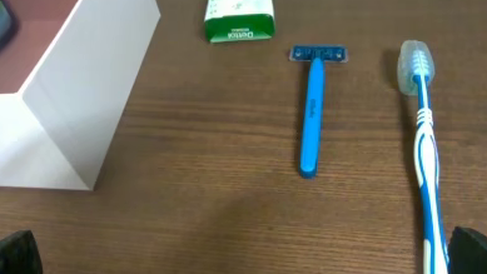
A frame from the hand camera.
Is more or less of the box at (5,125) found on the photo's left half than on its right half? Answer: more
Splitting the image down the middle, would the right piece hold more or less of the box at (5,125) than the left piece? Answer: less
